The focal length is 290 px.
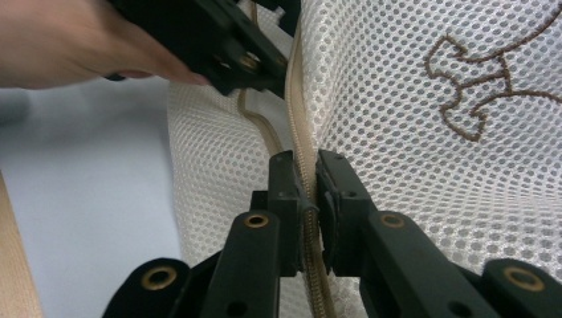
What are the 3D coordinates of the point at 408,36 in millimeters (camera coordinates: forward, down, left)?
(175, -75, -78)

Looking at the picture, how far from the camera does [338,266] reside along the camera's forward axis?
78 millimetres

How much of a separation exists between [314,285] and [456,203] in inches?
4.24

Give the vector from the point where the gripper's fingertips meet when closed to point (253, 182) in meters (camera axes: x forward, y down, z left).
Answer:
(0.049, 0.007, 0.024)

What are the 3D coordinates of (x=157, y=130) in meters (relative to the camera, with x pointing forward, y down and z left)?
(0.215, -0.021, 0.092)

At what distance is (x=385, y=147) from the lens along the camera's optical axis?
6.88 inches

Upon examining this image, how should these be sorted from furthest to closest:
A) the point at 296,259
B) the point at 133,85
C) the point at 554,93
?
the point at 133,85
the point at 554,93
the point at 296,259

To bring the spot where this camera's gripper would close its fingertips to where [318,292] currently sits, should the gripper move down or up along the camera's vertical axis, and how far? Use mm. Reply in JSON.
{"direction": "down", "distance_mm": 34}

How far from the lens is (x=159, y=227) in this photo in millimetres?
179

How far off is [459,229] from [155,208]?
171mm

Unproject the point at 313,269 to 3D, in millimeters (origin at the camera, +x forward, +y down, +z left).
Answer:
(87, 33, -10)

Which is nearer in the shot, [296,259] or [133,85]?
[296,259]

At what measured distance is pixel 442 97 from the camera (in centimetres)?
17.5

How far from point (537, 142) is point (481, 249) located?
0.094 m

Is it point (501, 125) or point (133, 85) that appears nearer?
point (501, 125)

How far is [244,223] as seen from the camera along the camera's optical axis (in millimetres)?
69

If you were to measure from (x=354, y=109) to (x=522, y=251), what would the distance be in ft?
0.339

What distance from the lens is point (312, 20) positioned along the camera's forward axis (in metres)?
0.136

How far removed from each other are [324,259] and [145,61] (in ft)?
0.408

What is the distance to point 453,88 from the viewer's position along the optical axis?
0.568ft

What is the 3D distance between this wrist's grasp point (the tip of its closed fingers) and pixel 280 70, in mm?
53

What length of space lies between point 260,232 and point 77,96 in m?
0.241

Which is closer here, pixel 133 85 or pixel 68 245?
pixel 68 245

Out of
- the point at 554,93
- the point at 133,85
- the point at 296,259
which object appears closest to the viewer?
the point at 296,259

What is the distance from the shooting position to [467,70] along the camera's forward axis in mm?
172

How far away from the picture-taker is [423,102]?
17.6 cm

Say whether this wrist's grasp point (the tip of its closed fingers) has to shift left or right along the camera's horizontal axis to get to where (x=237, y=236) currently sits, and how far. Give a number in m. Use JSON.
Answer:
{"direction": "left", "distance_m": 0.018}
